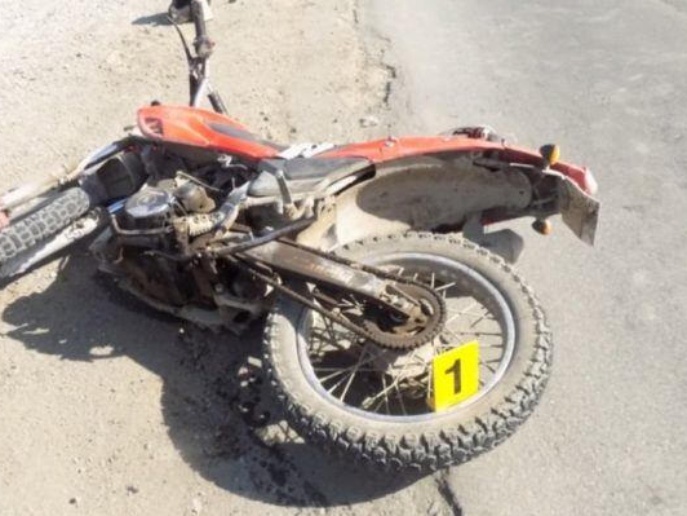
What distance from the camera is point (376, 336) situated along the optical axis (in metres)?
3.21

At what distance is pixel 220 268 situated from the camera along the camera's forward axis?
3587 mm

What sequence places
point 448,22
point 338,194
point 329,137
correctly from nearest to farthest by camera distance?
1. point 338,194
2. point 329,137
3. point 448,22

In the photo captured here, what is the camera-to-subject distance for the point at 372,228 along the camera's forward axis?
3.81 meters

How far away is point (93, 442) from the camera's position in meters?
3.43

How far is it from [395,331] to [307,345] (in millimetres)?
407

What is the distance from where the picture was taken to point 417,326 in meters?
3.26

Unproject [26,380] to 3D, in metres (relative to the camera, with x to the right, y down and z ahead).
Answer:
(-1.65, 0.64, 3.81)

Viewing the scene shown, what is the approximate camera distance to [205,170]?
4094mm

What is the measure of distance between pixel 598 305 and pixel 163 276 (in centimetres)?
229

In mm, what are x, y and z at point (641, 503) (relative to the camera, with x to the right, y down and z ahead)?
(1187, 979, 2925)

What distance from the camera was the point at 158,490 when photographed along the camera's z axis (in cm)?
318

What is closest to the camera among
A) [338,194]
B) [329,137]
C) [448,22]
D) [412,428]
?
[412,428]

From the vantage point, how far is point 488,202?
376 cm

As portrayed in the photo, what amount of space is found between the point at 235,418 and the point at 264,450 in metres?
0.26

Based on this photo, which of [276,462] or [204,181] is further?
[204,181]

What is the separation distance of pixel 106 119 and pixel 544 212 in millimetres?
4071

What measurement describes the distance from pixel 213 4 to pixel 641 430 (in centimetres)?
710

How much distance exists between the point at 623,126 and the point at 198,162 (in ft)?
10.8

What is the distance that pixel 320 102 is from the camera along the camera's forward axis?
20.5 feet

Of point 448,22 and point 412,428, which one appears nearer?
point 412,428

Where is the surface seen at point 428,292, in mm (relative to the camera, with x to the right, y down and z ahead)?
(376, 157, 3301)

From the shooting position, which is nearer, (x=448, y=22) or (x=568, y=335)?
(x=568, y=335)
